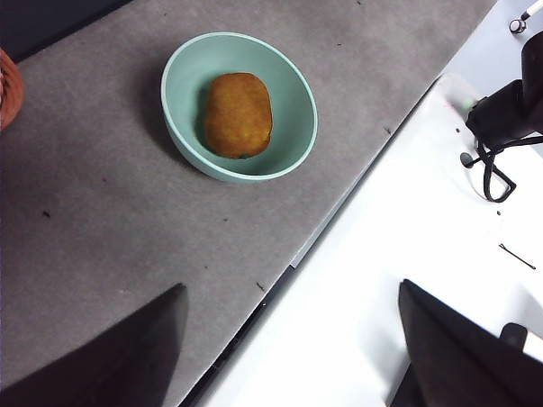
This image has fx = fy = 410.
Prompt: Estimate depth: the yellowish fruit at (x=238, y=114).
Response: 0.31 meters

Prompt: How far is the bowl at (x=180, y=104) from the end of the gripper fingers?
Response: 0.25 meters

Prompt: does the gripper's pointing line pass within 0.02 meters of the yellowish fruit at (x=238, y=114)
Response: No

